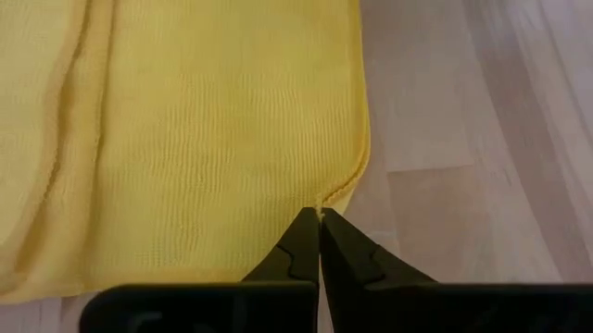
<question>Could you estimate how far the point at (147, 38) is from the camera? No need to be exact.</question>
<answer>14 centimetres</answer>
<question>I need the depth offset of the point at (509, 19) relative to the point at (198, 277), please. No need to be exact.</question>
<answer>5 centimetres</answer>
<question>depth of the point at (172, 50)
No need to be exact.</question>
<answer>14 centimetres</answer>
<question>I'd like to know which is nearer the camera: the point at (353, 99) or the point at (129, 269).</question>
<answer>the point at (129, 269)</answer>
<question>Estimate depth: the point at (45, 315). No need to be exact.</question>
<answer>11 centimetres</answer>
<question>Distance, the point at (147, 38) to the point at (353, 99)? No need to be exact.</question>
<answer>10 centimetres</answer>
